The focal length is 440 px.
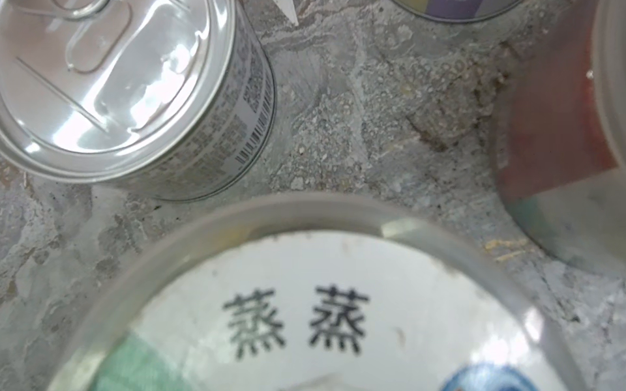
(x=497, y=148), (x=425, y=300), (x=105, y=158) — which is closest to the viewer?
(x=425, y=300)

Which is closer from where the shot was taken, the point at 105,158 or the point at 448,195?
the point at 105,158

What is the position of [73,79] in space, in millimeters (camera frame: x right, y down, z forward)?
(-61, -28, 110)

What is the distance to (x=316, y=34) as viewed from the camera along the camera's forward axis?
0.542 feet

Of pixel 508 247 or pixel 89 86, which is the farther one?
pixel 508 247

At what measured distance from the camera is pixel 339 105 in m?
0.163

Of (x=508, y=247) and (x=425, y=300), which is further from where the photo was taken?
(x=508, y=247)

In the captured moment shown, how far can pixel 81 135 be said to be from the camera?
108 mm

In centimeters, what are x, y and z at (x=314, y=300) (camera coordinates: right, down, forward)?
(0.0, 1.3, 6.2)

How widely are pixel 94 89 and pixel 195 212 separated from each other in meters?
0.065

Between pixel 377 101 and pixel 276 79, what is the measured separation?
0.039 meters

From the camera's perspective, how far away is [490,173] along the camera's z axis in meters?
0.156

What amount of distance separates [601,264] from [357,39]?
0.345 feet

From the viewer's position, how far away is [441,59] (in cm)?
16.0

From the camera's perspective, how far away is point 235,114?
12.4 centimetres

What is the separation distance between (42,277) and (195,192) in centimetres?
7.1

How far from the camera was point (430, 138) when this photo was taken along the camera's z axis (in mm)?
159

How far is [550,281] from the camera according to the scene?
0.151m

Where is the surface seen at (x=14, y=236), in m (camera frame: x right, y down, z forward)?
(-0.115, 0.014, 0.171)

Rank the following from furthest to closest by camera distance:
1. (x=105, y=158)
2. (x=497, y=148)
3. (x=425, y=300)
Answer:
(x=497, y=148) → (x=105, y=158) → (x=425, y=300)

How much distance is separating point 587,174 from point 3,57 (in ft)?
0.472

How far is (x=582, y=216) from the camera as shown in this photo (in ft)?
0.353

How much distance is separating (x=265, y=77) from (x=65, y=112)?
6.0 centimetres
